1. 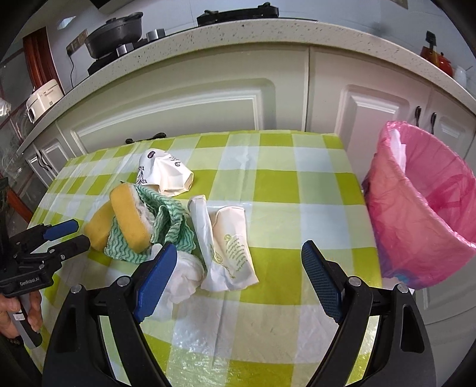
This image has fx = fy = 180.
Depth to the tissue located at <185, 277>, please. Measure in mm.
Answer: Its depth is about 139mm.
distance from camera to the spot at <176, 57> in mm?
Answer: The spot at <176, 57> sits about 234mm away.
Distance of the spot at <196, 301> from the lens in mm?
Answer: Its depth is about 151mm.
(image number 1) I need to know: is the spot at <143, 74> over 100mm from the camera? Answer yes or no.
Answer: Yes
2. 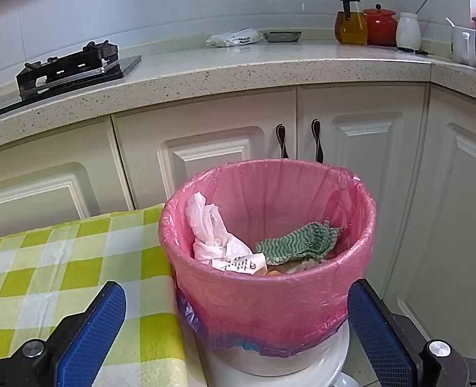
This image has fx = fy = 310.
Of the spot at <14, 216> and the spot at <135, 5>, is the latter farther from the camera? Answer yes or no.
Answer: Yes
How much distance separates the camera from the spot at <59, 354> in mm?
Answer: About 70mm.
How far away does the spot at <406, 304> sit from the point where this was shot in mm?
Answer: Depth: 733mm.
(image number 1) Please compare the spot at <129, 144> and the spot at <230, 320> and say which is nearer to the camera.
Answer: Going with the spot at <230, 320>.
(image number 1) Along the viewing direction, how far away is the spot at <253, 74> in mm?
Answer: I'd estimate 258mm.
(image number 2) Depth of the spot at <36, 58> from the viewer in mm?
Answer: Roughly 795mm from the viewpoint.
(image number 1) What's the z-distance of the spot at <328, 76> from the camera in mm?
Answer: 235mm or so.
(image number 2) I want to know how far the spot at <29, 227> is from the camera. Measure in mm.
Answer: Estimated at 478mm.
